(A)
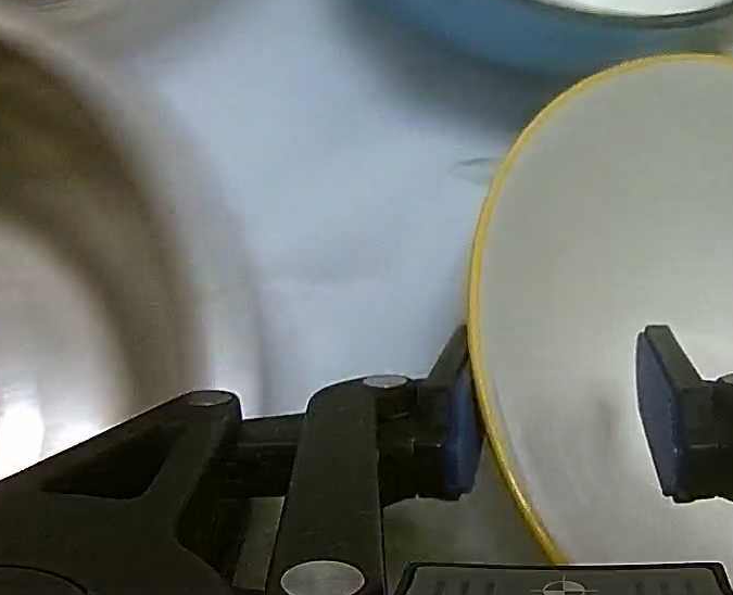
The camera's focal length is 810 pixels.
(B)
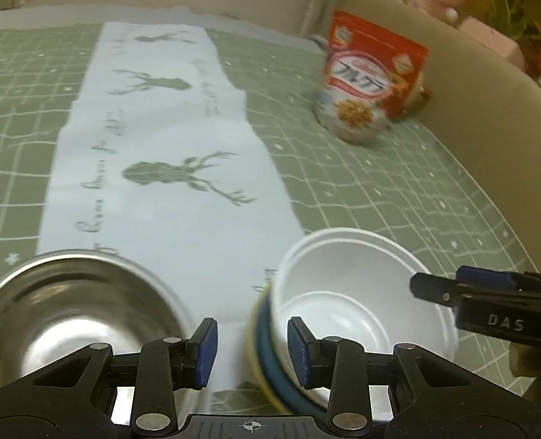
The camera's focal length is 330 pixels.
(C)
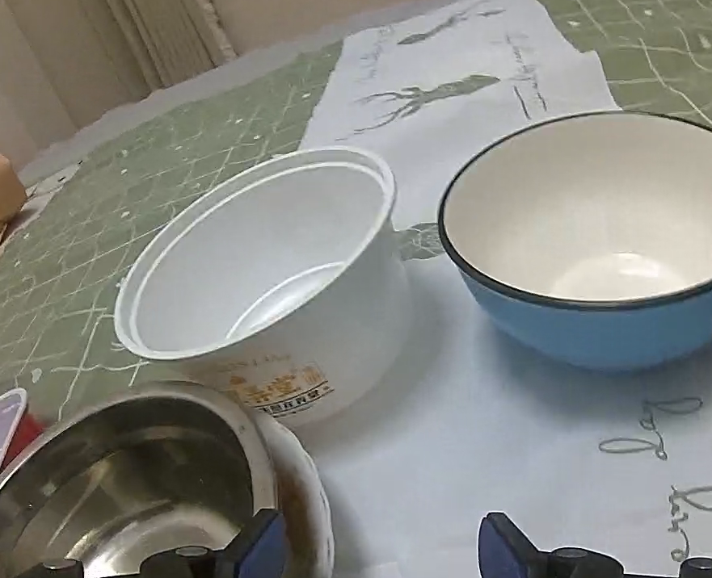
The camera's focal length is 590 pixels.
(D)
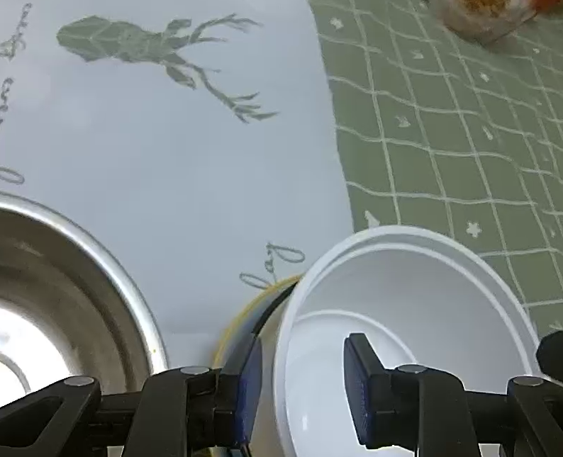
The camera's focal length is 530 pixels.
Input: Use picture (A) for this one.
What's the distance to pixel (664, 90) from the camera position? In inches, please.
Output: About 6.6 inches from the camera.
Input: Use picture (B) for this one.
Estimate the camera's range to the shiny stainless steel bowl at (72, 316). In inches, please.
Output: About 9.2 inches from the camera.
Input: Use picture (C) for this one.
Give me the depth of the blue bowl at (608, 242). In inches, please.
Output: The depth is 11.3 inches.
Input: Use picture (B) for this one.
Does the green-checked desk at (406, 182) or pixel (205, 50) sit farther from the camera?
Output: Pixel (205, 50) sits farther back.
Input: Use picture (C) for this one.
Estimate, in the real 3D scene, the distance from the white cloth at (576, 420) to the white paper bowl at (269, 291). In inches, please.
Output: I get 8.1 inches.
